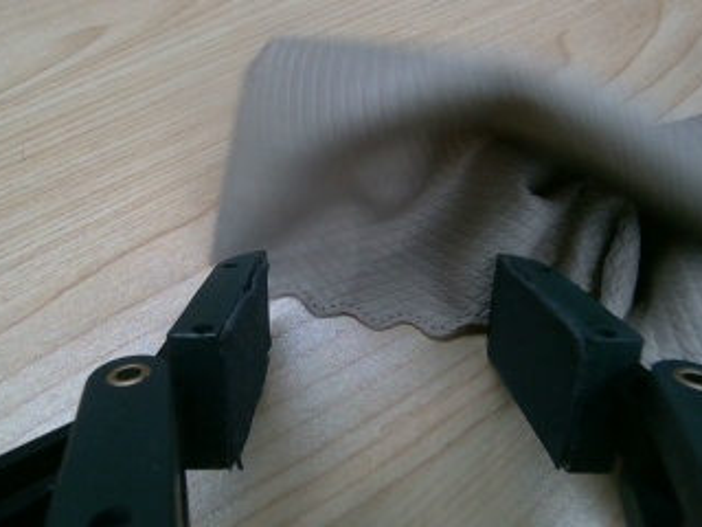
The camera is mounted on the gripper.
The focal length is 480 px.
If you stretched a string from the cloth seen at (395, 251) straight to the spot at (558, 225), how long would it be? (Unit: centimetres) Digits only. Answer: 3.7
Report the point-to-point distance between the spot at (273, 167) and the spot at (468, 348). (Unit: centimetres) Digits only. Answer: 6.1
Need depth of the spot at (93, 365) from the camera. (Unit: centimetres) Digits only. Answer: 10.4
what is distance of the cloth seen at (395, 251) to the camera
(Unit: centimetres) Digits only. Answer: 10.4
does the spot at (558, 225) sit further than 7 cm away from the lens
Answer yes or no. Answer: yes
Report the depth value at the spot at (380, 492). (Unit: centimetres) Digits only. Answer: 9.3
